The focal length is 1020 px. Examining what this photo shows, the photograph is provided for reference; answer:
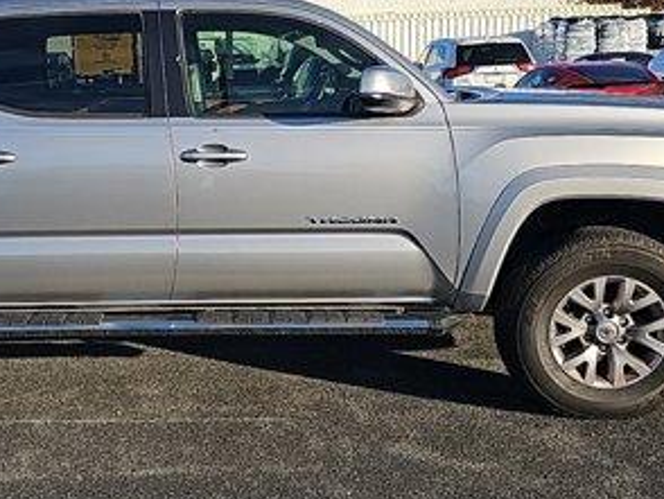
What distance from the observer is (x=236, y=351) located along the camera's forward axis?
5752 mm

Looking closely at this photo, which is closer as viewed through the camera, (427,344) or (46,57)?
(46,57)

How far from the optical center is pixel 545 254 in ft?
15.8

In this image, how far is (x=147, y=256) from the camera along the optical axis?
4568 mm

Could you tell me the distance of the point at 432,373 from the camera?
544cm

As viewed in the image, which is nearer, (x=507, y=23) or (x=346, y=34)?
(x=346, y=34)

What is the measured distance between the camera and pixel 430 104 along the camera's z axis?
184 inches

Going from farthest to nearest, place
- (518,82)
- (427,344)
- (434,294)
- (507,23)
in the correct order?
(507,23) > (518,82) > (427,344) > (434,294)

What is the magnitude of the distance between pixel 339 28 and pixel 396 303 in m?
1.30

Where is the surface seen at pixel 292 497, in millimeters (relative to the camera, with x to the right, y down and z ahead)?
(-155, 941, 3935)

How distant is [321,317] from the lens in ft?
15.4

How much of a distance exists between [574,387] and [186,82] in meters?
2.21

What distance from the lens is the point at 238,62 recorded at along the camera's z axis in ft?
15.5

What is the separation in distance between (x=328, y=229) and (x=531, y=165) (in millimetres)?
928

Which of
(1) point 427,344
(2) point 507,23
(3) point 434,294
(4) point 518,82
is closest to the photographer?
(3) point 434,294

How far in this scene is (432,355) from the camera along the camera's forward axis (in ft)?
18.8

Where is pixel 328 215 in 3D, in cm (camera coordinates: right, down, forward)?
(-2, -15, 463)

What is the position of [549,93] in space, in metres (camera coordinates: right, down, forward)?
(1.07, -0.78, 5.30)

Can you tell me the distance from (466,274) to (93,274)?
168 centimetres

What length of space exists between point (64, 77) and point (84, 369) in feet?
5.45

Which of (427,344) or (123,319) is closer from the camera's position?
(123,319)

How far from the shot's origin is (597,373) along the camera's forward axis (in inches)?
191

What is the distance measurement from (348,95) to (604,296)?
145 centimetres
